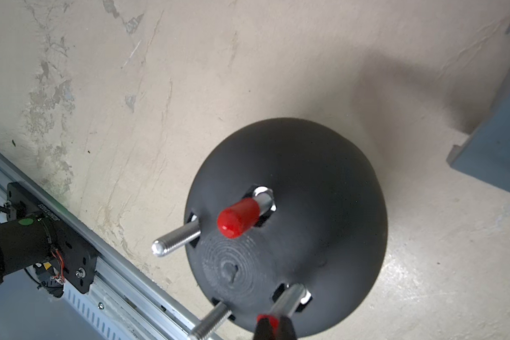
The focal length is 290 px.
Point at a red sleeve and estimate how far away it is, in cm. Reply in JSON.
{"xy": [238, 219], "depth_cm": 10.3}
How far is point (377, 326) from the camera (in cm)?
22.9
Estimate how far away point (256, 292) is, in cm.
12.6
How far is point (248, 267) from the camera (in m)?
0.125
